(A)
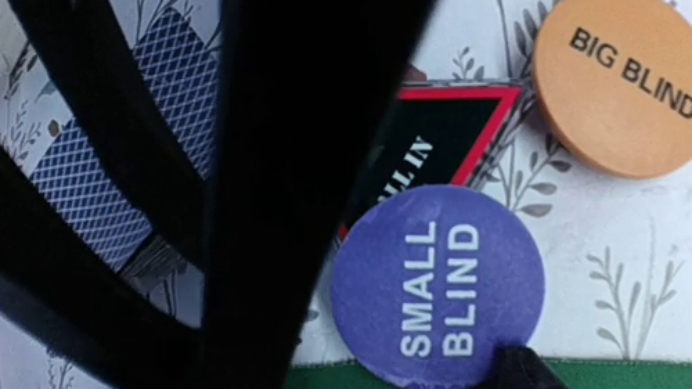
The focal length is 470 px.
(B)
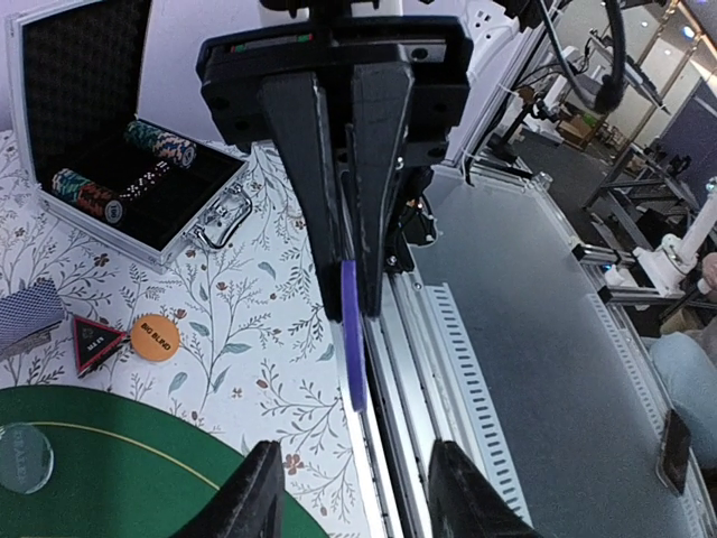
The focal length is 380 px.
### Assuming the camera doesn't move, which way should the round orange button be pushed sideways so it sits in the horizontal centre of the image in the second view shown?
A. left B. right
B.

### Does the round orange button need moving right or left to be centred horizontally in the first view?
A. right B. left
B.

